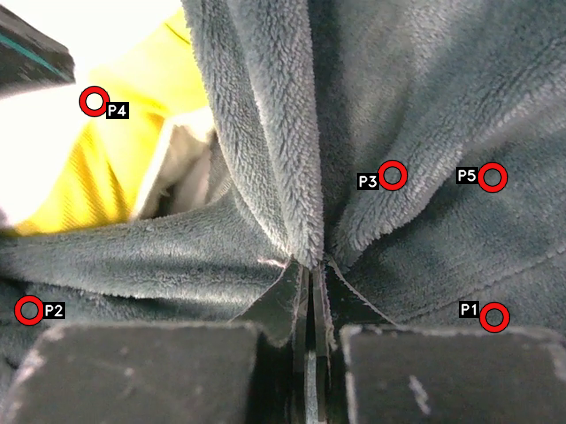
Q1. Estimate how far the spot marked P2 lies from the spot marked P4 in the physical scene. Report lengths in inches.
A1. ~4.2 inches

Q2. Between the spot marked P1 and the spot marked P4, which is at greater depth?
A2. the spot marked P4

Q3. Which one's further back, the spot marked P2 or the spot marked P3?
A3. the spot marked P2

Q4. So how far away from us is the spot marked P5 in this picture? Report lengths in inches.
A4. ~4.4 inches

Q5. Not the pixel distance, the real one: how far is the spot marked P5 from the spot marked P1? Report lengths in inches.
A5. ~1.7 inches

